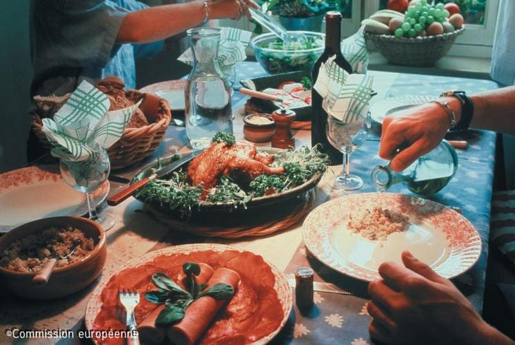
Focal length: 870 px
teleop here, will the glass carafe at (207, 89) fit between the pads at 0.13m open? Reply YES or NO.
YES
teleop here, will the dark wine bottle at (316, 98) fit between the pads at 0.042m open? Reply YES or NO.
NO
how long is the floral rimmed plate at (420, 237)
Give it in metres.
0.29
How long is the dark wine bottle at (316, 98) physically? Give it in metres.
0.30
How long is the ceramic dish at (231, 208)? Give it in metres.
0.30
